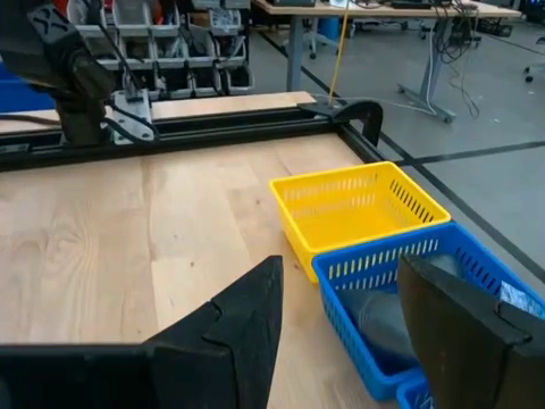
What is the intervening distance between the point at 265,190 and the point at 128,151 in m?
0.200

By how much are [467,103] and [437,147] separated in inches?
39.06

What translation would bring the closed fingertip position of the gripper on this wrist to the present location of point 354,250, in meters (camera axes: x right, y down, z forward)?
(0.049, 0.019, 0.194)

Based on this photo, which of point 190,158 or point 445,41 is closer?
point 190,158

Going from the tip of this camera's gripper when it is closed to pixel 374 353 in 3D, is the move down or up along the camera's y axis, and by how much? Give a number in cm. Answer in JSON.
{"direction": "down", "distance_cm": 7.7}

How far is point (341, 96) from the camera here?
3.069 metres

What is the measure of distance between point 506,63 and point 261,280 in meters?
5.031

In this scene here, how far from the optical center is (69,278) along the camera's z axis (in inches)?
13.72

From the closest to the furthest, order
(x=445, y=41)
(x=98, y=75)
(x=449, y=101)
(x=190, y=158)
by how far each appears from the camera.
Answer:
(x=98, y=75) → (x=190, y=158) → (x=445, y=41) → (x=449, y=101)

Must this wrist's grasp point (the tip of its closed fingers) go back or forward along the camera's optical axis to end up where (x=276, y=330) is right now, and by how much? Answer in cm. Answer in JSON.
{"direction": "back", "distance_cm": 1.7}

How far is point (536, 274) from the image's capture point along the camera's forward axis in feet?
4.874

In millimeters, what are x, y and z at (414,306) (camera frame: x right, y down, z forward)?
(36, 26, 89)

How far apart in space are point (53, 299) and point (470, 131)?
290.3 cm

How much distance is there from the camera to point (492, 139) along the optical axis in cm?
252.7

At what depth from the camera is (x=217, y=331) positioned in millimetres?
62

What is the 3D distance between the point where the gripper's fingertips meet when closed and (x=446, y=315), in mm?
39

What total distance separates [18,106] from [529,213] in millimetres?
2609

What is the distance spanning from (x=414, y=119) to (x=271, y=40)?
210.7 centimetres

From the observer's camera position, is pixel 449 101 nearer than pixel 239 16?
No

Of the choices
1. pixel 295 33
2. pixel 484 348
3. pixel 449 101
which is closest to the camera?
pixel 484 348

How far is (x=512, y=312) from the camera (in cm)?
6.5

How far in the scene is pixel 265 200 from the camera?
44.8 cm

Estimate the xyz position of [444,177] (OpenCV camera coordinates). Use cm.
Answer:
(102.3, -15.8, 209.5)

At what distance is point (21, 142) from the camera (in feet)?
1.681

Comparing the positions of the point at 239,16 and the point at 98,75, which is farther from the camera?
the point at 239,16

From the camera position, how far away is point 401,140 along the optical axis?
2.464 m

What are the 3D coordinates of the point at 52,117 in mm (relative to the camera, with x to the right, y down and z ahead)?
(-339, -135, 597)
